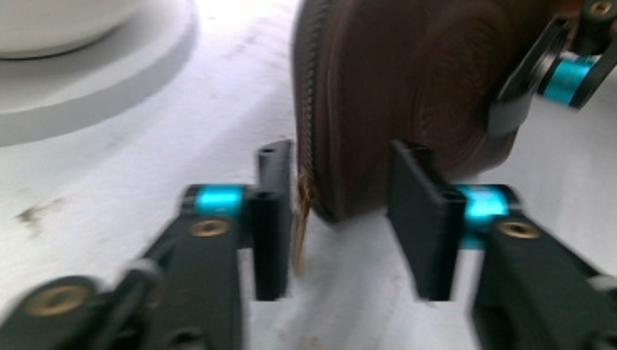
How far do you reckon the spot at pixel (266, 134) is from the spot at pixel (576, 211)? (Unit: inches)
About 6 inches.

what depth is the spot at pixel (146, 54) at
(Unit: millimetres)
About 161 millimetres.

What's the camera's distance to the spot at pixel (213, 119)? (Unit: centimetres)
About 16 centimetres.

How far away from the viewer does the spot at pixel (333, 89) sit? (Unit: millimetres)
About 93 millimetres.

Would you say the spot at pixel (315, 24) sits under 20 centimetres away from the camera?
Yes.

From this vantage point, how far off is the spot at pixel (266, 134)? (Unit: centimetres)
About 16 centimetres.

